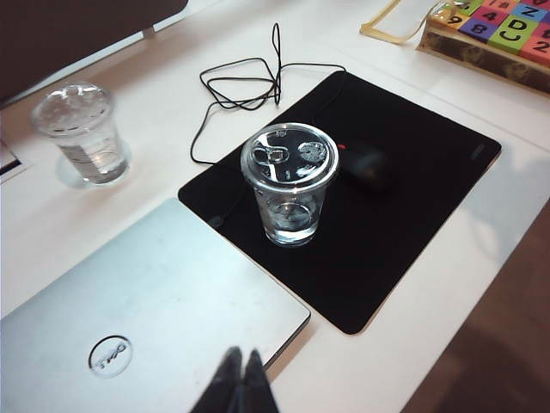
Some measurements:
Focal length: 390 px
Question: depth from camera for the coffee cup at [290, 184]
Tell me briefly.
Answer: Along the camera's viewing axis, the coffee cup at [290, 184] is 35.9 cm out.

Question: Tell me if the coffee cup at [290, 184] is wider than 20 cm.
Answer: No

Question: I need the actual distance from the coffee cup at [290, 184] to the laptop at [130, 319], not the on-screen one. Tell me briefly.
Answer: The 3D distance between the coffee cup at [290, 184] and the laptop at [130, 319] comes to 21.1 cm.

